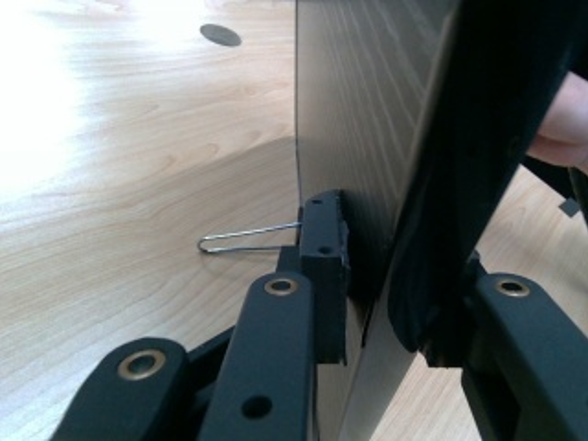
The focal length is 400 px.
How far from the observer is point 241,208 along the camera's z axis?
1.020ft

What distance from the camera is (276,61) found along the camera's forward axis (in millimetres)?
487

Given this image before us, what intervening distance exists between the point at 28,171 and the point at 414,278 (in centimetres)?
28.4

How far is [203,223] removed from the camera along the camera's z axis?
0.953ft

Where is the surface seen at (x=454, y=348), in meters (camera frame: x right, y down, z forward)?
(0.034, 0.027, 0.080)

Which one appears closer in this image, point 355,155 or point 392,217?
point 392,217

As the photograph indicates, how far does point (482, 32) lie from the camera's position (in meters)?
0.043

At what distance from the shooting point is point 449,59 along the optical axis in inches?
1.81

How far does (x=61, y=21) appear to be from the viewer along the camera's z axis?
1.308 ft

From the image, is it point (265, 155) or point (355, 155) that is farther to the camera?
point (265, 155)

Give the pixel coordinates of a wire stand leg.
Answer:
(245, 241)

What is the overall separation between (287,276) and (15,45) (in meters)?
0.390

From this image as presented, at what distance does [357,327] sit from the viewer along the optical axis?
0.295ft

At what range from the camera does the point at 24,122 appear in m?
0.301

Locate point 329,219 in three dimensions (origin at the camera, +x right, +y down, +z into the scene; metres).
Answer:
(0.009, 0.000, 0.098)

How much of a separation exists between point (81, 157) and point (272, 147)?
15.3 cm

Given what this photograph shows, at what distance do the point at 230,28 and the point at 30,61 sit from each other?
237 mm

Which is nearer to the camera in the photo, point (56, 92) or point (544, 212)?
point (56, 92)
